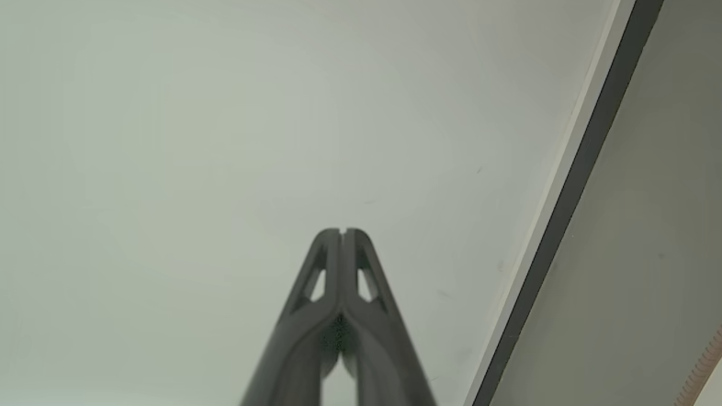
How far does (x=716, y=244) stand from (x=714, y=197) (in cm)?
5.6

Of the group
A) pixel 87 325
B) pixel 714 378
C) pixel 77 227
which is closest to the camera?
pixel 714 378

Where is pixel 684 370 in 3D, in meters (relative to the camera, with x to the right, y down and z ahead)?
(0.408, 0.212, 0.564)

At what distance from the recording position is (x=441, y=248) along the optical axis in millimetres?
826

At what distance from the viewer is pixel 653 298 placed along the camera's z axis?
2.046 ft

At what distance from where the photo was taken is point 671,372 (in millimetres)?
585

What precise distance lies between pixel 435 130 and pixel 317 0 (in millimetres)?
258

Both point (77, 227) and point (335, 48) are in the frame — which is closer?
point (335, 48)

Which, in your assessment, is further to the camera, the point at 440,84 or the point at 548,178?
the point at 548,178

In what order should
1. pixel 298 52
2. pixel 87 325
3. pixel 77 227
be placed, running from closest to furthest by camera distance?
pixel 298 52 → pixel 77 227 → pixel 87 325

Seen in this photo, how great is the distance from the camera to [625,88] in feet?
2.282

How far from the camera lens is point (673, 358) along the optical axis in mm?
584

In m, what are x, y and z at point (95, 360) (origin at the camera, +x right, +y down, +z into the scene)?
(-0.555, 0.327, 0.900)

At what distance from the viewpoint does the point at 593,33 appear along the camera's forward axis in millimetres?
655

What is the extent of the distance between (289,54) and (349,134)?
0.482 feet

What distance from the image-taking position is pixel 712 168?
549mm

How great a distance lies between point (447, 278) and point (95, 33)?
69.6 cm

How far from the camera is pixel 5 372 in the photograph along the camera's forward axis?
890 millimetres

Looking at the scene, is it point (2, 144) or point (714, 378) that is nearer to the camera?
point (714, 378)

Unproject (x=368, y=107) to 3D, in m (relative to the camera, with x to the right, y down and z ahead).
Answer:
(0.009, -0.143, 0.680)

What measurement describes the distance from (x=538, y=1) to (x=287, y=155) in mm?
420

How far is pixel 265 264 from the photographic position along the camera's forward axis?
0.814 metres

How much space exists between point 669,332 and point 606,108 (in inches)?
13.24
